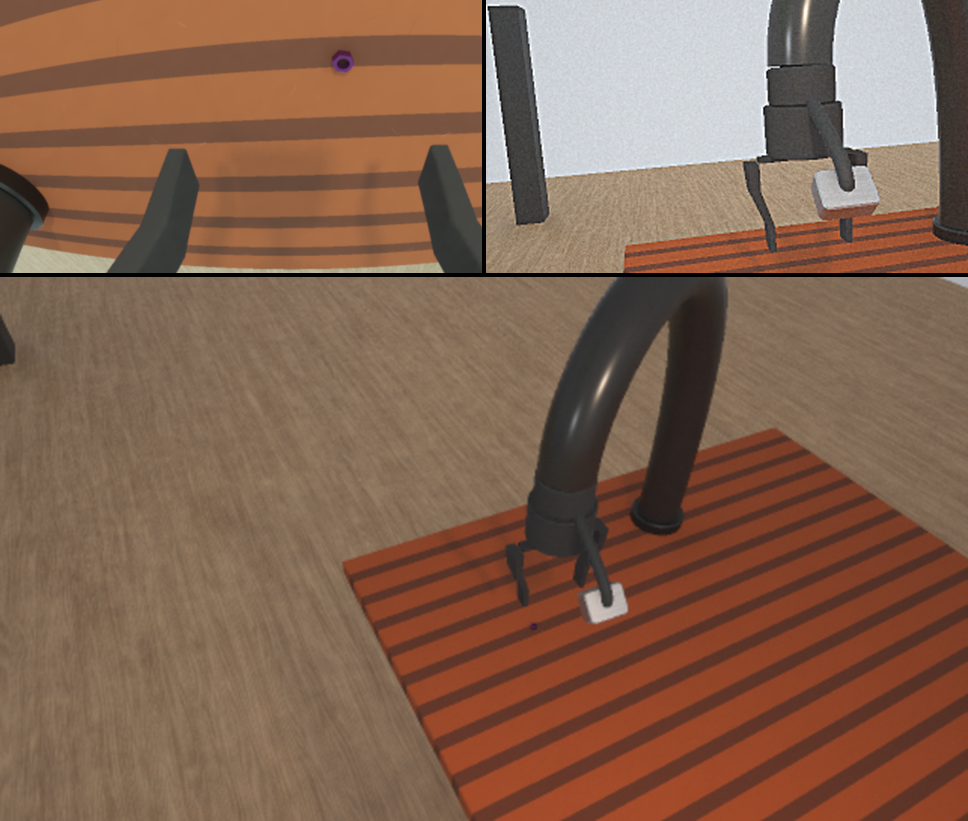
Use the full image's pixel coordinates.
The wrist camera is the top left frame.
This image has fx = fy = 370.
* **distance camera to point (325, 9):** 15.9cm
* **the nut at (343, 66) z-depth:** 17.6cm
* **Euclidean the nut at (343, 66)–point (325, 9):** 3.2cm
